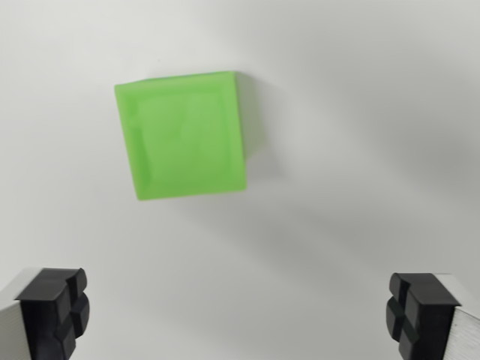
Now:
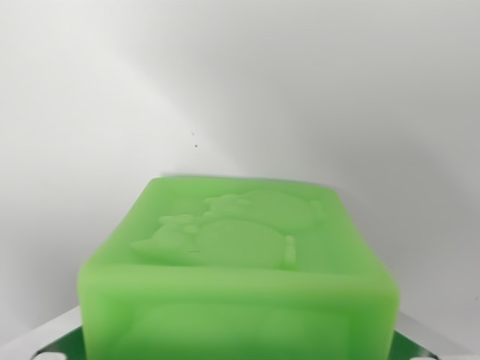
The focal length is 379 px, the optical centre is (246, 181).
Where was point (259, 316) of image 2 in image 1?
[185, 104]
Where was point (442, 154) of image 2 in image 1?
[288, 43]
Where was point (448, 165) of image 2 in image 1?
[293, 49]
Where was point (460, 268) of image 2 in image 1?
[316, 108]
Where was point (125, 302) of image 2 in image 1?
[130, 106]
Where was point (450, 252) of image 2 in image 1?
[308, 99]
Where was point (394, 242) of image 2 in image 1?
[276, 99]
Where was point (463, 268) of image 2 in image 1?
[317, 108]
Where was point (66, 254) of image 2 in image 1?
[102, 136]
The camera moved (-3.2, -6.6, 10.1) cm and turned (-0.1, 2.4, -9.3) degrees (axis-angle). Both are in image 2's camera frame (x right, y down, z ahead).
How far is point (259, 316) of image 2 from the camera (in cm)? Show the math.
In image 1: (185, 104)
Lens distortion: small
Corrected for the turn = (185, 104) rotated by (0.1, -2.4, 9.3) degrees = (182, 93)
Parallax in y = 93 - 316 = -223 px
Pixels from centre = 93 - 181 = -88 px
Depth = (focal length × move down - pixels from centre × move ahead) / parallax = (379 × (-6.6) - (-88) × 10.1) / (-223) = (-2501.4 - (-888.8)) / (-223) = -1612.6 / (-223) = 7.2 cm
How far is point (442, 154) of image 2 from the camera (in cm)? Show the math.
In image 1: (288, 43)
Lens distortion: small
Corrected for the turn = (288, 43) rotated by (0.1, -2.4, 9.3) degrees = (294, 50)
Parallax in x = 294 - 442 = -148 px
Pixels from centre = 294 - 246 = 48 px
Depth = (focal length × move right - pixels from centre × move ahead) / parallax = (379 × (-3.2) - 48 × 10.1) / (-148) = (-1212.8 - 484.8) / (-148) = -1697.6 / (-148) = 11.5 cm
